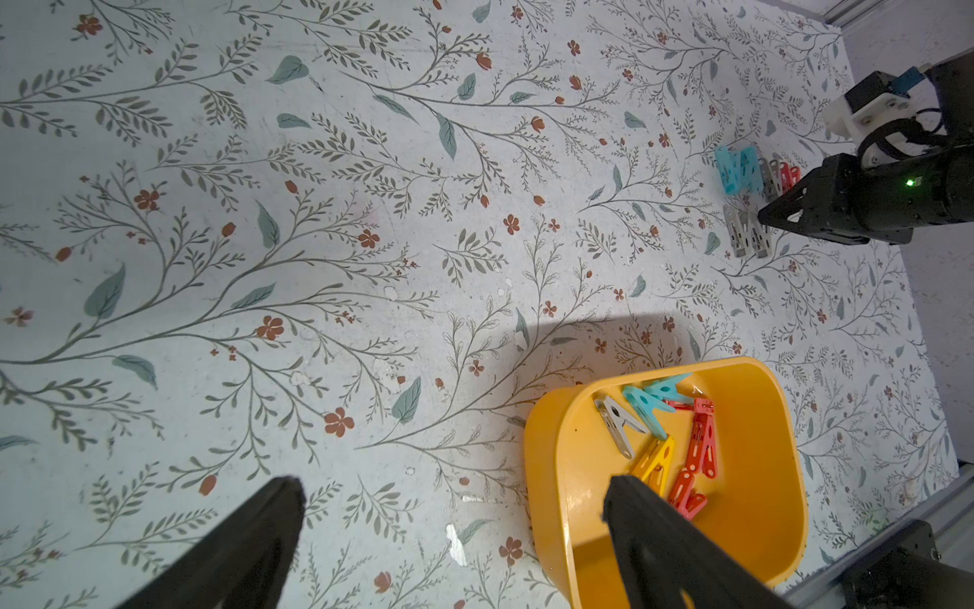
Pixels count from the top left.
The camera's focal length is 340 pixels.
Please tell me the depth of the red clothespin at 688,502 as seen from the camera.
1) 12.9 inches
2) 9.0 inches
=> 1
In this wrist-cam shot, is the red clothespin at 688,502 right of the fingers?
1) Yes
2) No
=> 1
Figure out if the end effector must move up or down in its own image frame to point at the red clothespin at 688,502.
1) down
2) up
=> 1
How far in front of the tool tip does the teal clothespin at 640,400 sit along the gripper's pointing direction, ignoring sideways offset?
1) 4.7 inches
2) 10.8 inches
3) 3.1 inches
4) 7.1 inches
=> 4
Determine the lateral and vertical displacement of the end effector required to align it with the shallow yellow plastic storage box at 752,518 in the tool frame.
1) right: 10.2 inches, up: 8.5 inches
2) right: 10.2 inches, down: 8.5 inches
3) left: 10.2 inches, up: 8.5 inches
4) left: 10.2 inches, down: 8.5 inches
=> 2
